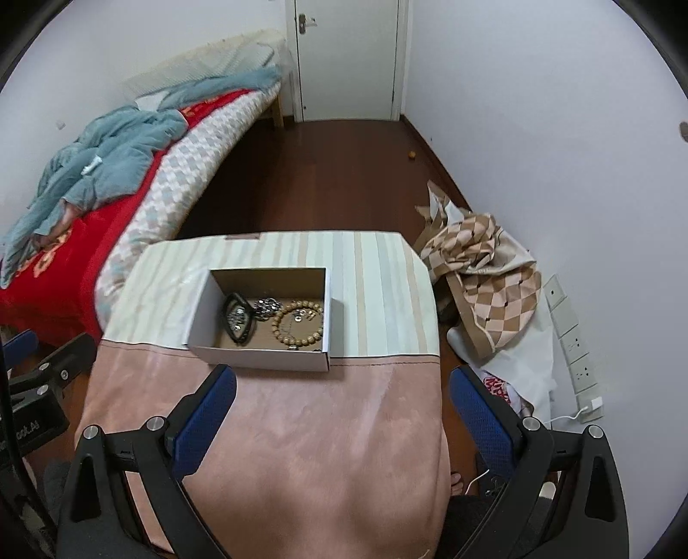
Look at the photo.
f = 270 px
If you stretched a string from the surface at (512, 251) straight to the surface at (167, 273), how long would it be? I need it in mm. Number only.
911
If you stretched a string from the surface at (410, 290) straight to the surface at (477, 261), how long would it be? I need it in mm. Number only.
436
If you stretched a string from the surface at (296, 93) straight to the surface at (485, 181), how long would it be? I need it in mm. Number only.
1753
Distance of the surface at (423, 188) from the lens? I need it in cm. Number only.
135
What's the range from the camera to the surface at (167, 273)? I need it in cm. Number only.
43
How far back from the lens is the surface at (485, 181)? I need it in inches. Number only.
37
